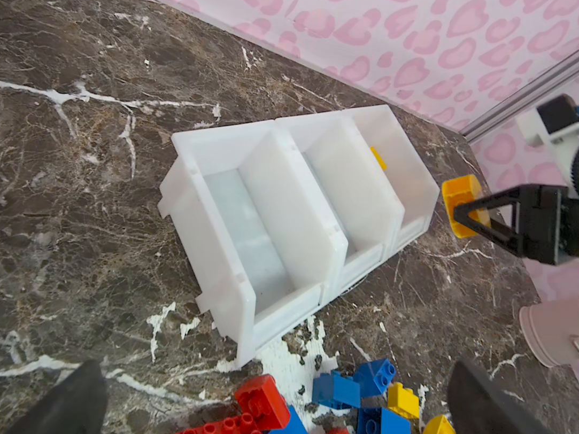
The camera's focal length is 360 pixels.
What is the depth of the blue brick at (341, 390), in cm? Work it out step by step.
Actual size ≈ 4.4 cm
Endpoints: (313, 390), (360, 390)
Size in pixels = 360 - 313 = 47 px
Distance = focal length · actual size / size in pixels = 360 · 4.4 / 47 = 33.7 cm
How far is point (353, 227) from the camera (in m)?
0.440
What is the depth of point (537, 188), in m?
0.325
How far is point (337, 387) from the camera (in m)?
0.326
